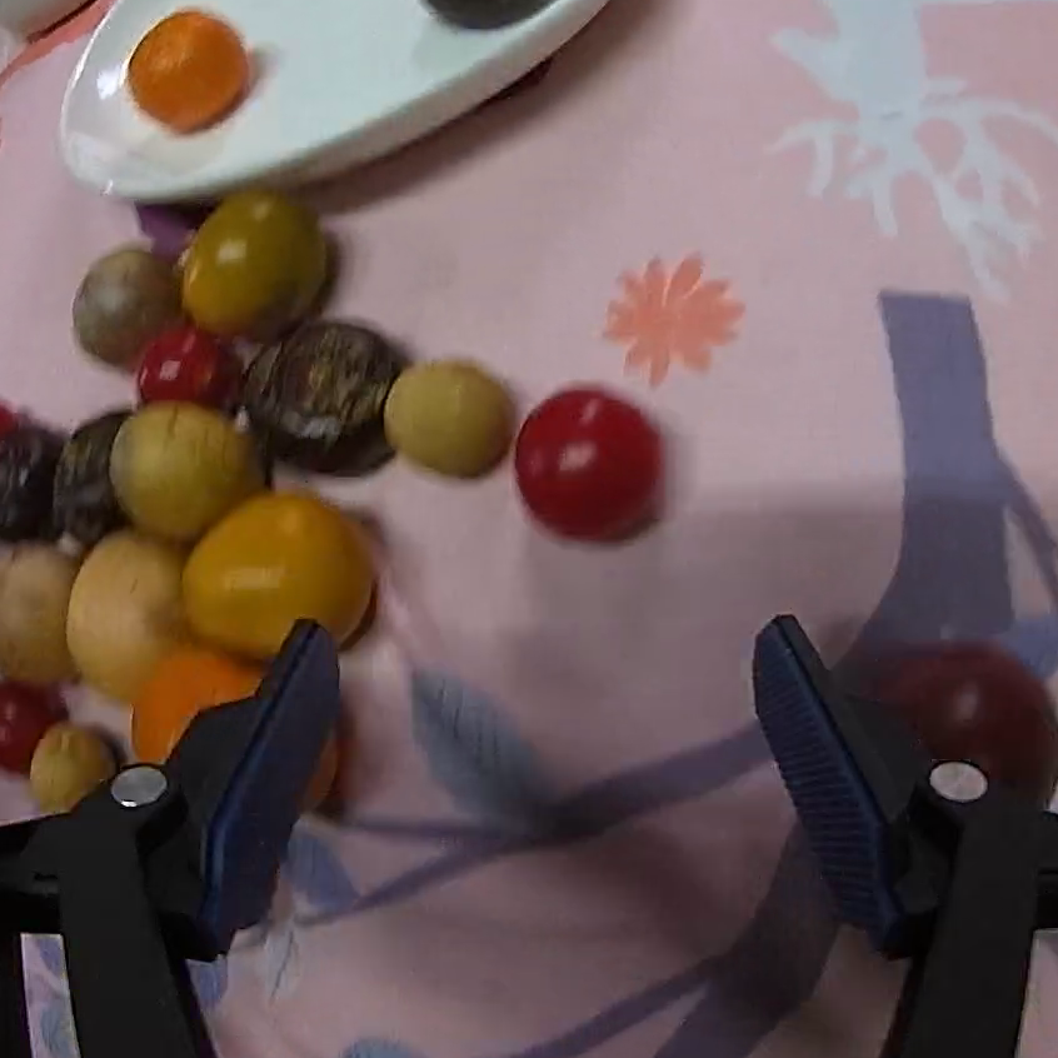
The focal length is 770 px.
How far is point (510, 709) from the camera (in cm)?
15.6
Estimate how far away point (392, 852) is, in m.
0.15
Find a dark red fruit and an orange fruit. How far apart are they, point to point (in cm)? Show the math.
Dark red fruit: pixel (592, 457), depth ≈ 14.9 cm
Orange fruit: pixel (188, 66), depth ≈ 22.8 cm
Difference across the image ≈ 19.2 cm
Depth difference = 22.8 − 14.9 = 7.9 cm
Distance = √(difference across the image² + depth difference²) = √(19.2² + 7.9²) = 20.8 cm
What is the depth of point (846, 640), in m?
0.14
